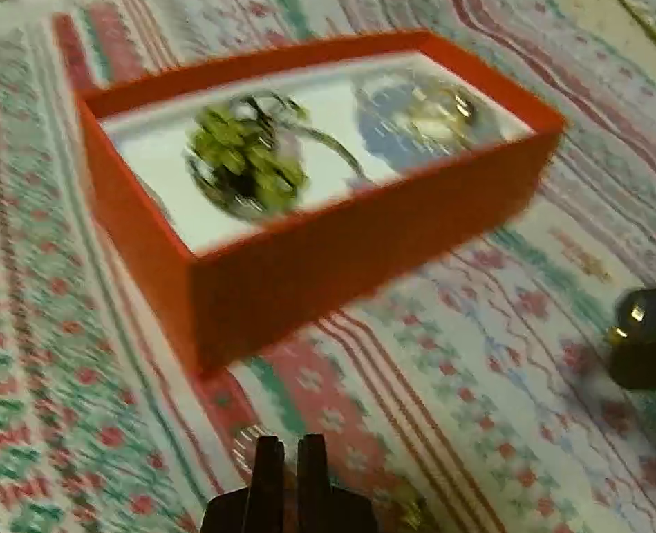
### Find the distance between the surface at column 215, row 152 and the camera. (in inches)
5.6 in

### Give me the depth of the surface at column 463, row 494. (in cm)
12.9 cm

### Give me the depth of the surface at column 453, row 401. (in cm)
15.0 cm

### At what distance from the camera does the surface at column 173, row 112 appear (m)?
0.172 m

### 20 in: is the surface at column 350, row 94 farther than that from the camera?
no

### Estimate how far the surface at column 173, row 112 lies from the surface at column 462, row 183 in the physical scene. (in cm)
11.0 cm

